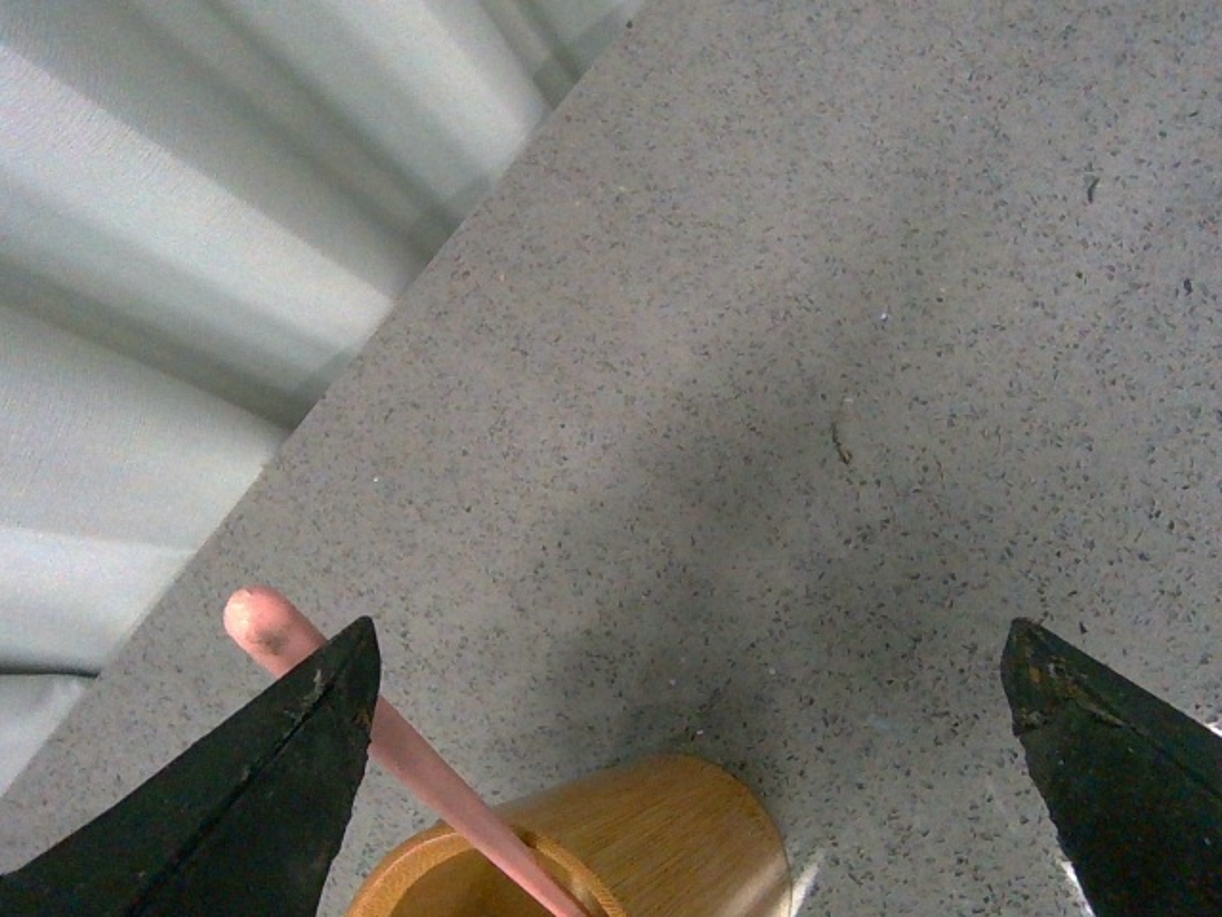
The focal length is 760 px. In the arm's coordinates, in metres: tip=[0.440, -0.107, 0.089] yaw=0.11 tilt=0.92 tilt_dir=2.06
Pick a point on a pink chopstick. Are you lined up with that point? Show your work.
Pink chopstick: pixel (264, 625)
Going straight down, the gripper lands at: (866, 687)
Offset right in the image ≈ -0.038 m
Offset up in the image ≈ -0.001 m
Image right, in the arm's axes = (cos(yaw), sin(yaw)) = (cos(0.11), sin(0.11)) = (0.994, 0.110)
Image up, in the arm's axes = (-sin(yaw), cos(yaw)) = (-0.110, 0.994)
Move = offset right * image right + offset up * image up = -0.038 * (0.994, 0.110) + (-0.001) * (-0.110, 0.994) = (-0.038, -0.005) m
Target = tip + move = (0.440, -0.107) + (-0.038, -0.005) = (0.402, -0.112) m
Distance to move = sqrt((-0.038)^2 + (-0.005)^2) = 0.038 m
Lined up (within 0.02 m)? 0.038 >= 0.02, so no
